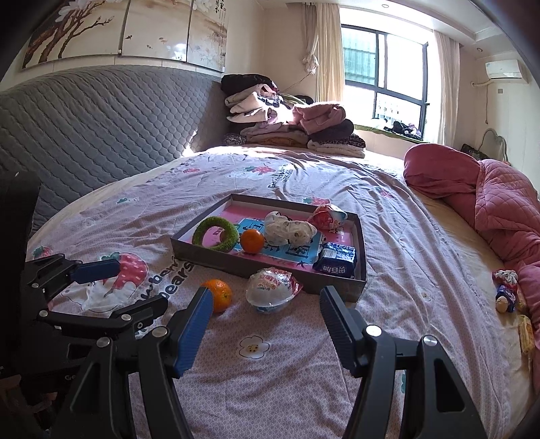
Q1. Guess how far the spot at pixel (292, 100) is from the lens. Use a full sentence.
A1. In this image, the depth of the spot at pixel (292, 100) is roughly 1618 mm.

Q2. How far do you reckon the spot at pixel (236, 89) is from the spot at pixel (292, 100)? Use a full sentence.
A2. The estimated distance from the spot at pixel (292, 100) to the spot at pixel (236, 89) is 602 mm.

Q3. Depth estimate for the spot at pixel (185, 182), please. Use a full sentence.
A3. Along the camera's viewing axis, the spot at pixel (185, 182) is 624 mm out.

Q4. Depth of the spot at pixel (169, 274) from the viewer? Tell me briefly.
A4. The depth of the spot at pixel (169, 274) is 280 mm.

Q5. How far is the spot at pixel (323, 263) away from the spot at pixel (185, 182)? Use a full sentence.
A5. The straight-line distance between the spot at pixel (323, 263) and the spot at pixel (185, 182) is 531 mm.

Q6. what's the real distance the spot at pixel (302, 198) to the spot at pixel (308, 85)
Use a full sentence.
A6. The vector from the spot at pixel (302, 198) to the spot at pixel (308, 85) has a length of 2531 mm.

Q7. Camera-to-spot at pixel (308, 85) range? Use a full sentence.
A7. The picture puts the spot at pixel (308, 85) at a depth of 2175 mm.

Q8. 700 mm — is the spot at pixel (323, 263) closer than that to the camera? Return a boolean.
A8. true

